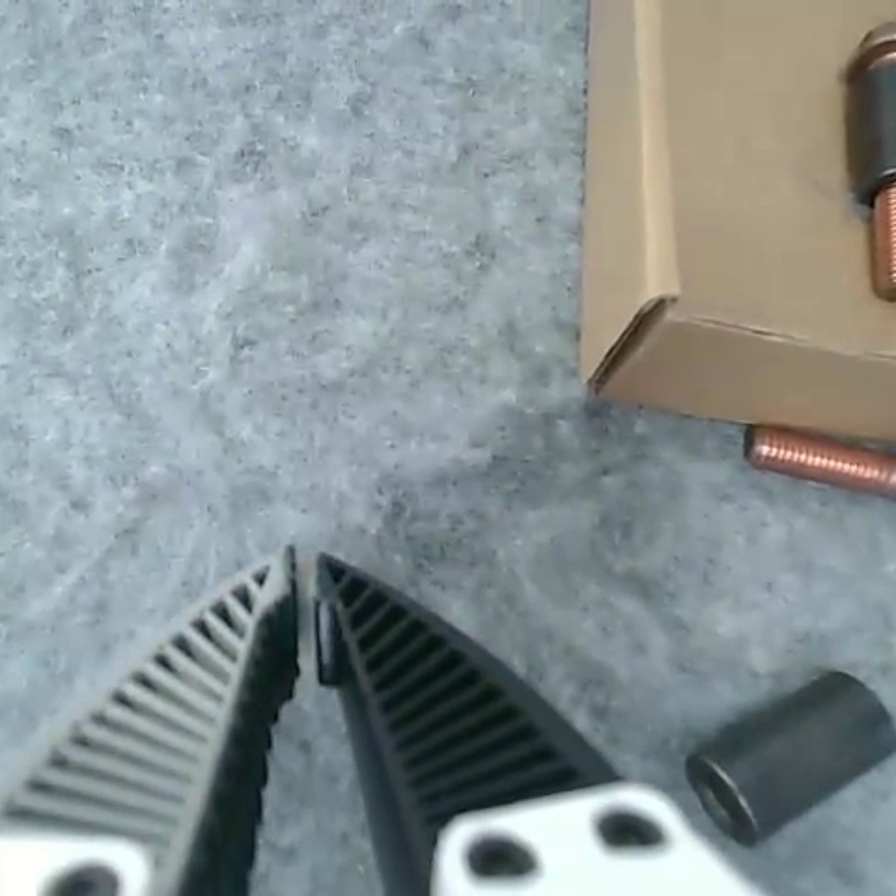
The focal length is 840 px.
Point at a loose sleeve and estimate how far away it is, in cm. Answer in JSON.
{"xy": [788, 755], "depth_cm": 14.4}
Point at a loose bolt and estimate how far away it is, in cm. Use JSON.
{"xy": [854, 467], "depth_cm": 17.2}
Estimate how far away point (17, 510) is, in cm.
16.3
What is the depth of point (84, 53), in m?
0.206
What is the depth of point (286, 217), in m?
0.192
